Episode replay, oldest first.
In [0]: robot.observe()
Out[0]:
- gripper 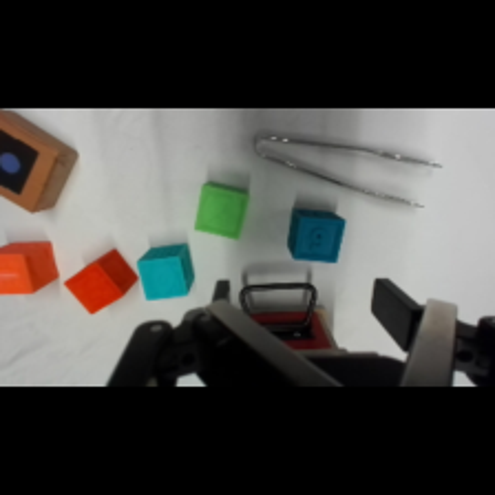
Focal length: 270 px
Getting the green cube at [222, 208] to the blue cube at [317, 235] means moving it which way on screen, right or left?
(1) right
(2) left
(1) right
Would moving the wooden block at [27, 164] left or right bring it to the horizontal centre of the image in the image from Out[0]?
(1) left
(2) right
(2) right
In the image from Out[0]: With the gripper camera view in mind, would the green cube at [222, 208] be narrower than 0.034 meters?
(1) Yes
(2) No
(2) No
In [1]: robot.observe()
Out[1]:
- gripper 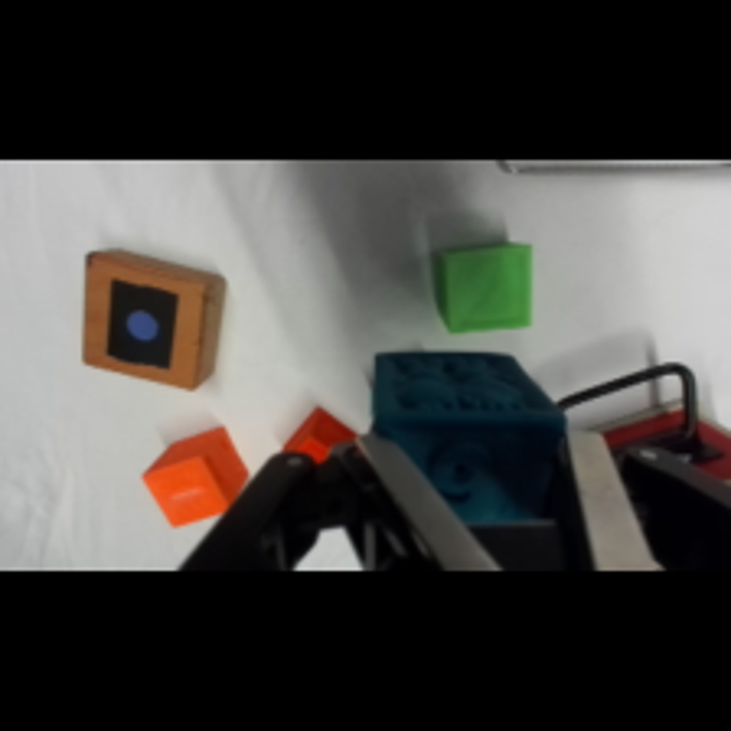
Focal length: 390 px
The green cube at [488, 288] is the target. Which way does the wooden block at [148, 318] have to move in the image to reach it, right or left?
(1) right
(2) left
(1) right
